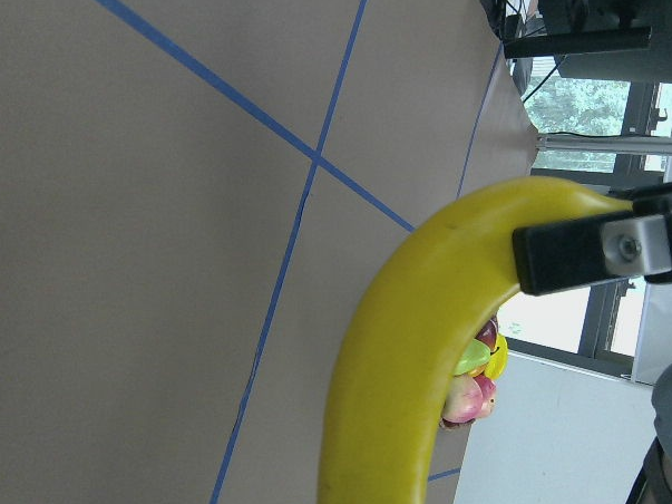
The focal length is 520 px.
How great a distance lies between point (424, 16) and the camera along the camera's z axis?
686 millimetres

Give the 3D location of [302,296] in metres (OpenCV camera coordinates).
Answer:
(-0.037, 0.048, 0.565)

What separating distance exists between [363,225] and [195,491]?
0.346 metres

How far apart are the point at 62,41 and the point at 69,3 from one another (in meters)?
0.024

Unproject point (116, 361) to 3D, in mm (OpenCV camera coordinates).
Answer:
(-163, 82, 386)

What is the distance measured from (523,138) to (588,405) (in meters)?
1.355

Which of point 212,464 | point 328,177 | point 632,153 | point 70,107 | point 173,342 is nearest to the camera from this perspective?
point 70,107

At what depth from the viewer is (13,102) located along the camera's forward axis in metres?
0.302

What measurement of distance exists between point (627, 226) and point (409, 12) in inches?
23.21

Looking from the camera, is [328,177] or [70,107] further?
[328,177]

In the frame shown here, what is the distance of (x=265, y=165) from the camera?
0.485 meters

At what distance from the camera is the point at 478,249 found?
16.6 centimetres

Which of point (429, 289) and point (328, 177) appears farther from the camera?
point (328, 177)

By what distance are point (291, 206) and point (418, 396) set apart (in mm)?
379

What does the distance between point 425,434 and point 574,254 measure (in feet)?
0.236

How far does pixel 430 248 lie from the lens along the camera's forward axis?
6.67 inches

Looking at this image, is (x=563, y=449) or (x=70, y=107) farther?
(x=563, y=449)

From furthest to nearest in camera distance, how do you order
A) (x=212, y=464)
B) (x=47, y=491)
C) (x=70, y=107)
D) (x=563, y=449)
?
(x=563, y=449) → (x=212, y=464) → (x=47, y=491) → (x=70, y=107)

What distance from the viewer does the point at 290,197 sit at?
52.1 centimetres

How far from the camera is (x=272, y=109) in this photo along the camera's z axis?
0.481 meters

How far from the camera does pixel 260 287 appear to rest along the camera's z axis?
506 mm

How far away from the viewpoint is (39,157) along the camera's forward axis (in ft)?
1.047

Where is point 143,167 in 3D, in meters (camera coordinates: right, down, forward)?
(-0.141, -0.062, 0.379)
